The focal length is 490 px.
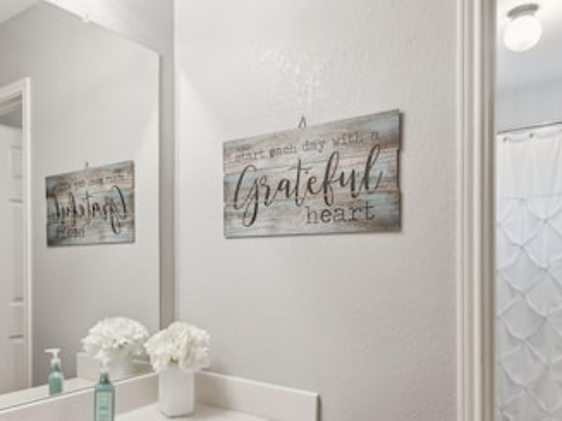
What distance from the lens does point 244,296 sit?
1.46 metres

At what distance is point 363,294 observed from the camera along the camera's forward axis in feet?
4.24

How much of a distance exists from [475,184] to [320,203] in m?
0.37

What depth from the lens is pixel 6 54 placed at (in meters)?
1.20

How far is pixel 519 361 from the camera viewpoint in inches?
109

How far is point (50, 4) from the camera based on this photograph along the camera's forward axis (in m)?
1.31

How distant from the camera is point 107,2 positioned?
4.87 ft

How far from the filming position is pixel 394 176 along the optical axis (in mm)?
1282

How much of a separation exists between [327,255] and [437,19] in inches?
24.0

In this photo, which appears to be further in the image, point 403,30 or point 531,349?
point 531,349

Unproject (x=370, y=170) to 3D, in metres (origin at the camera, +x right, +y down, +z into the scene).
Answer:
(0.22, -0.09, 1.31)

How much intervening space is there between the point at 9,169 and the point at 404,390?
1146mm

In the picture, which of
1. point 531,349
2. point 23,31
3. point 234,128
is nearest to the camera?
point 23,31

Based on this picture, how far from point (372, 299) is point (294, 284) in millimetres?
218

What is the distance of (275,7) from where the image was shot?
150cm

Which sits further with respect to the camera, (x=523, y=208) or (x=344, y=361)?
(x=523, y=208)

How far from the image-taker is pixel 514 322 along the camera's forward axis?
9.18 ft

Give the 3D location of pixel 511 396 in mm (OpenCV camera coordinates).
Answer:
(1221, 1012, 2773)

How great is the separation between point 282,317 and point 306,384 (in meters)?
0.20

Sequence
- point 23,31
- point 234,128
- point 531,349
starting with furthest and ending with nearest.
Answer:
1. point 531,349
2. point 234,128
3. point 23,31

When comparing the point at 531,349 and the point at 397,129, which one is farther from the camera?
the point at 531,349

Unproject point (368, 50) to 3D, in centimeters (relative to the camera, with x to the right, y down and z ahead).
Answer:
(21, -40, 135)

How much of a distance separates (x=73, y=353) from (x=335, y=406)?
0.74 m
